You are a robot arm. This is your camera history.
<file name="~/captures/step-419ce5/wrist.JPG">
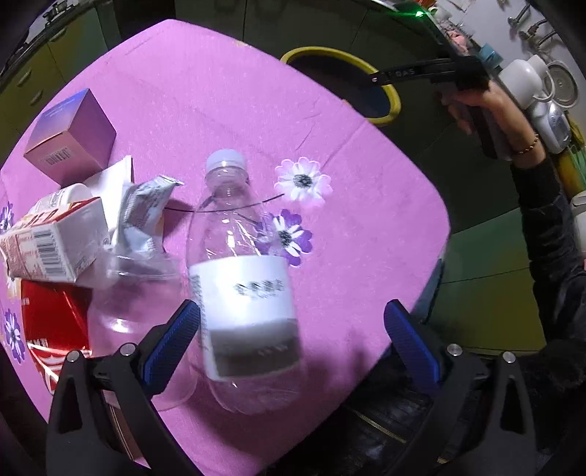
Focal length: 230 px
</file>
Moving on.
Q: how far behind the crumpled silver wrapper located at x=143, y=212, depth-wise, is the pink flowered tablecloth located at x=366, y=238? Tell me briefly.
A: Approximately 2.5 inches.
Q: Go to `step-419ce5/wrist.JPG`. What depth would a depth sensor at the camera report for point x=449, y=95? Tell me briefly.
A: 7.2 inches, roughly.
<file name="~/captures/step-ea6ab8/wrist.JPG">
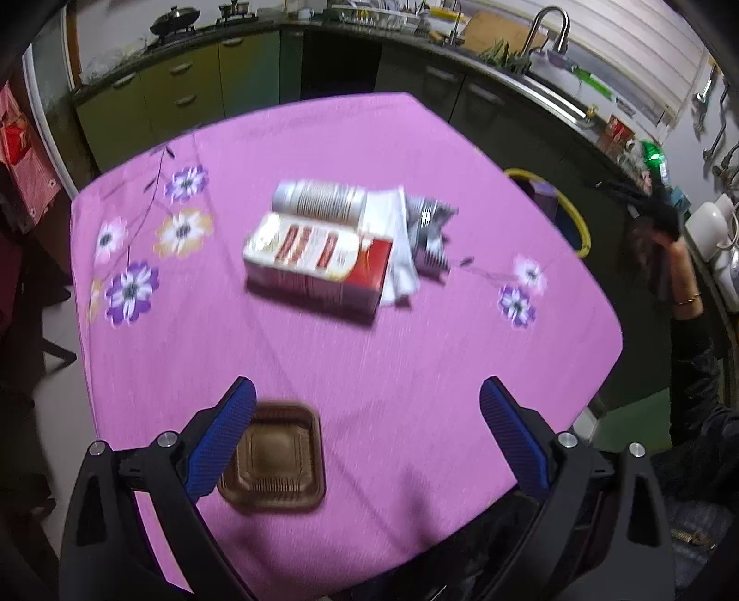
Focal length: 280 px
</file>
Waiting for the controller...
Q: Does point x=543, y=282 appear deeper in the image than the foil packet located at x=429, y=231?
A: yes
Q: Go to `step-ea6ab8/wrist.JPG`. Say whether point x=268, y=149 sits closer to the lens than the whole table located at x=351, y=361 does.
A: no
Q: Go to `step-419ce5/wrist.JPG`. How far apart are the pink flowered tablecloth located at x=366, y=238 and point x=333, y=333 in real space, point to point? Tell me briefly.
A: Roughly 3.4 inches.
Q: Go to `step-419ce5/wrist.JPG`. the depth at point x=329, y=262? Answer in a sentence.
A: I'd estimate 7.2 inches.
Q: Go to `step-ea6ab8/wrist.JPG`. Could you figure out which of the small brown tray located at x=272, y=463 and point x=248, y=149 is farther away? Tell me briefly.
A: Point x=248, y=149, by depth.
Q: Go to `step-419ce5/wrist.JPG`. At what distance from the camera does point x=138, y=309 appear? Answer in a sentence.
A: It's about 5.6 inches away.
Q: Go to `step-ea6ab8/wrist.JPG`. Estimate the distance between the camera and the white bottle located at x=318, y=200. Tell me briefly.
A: Looks like 9.2 inches.
